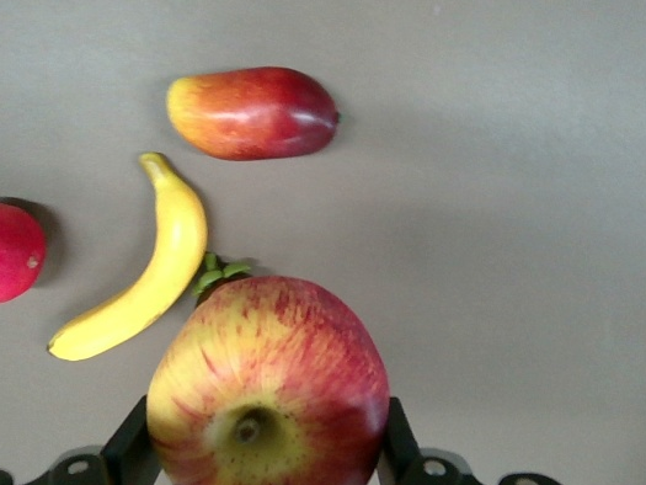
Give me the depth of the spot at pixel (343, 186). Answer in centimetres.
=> 40.2
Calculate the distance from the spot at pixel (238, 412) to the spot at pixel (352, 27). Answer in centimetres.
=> 32.3
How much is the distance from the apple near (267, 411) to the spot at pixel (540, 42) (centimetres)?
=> 38.2
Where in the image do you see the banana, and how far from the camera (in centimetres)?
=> (147, 276), 36.9 cm
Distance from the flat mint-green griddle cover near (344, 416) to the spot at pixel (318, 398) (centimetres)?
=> not found
